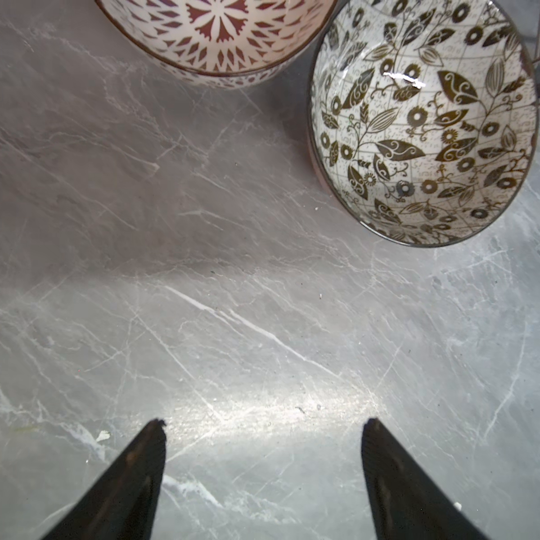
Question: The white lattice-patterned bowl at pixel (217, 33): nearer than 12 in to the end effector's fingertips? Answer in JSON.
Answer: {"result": true}

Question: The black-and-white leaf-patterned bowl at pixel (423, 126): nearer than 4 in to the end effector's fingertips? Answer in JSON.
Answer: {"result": false}

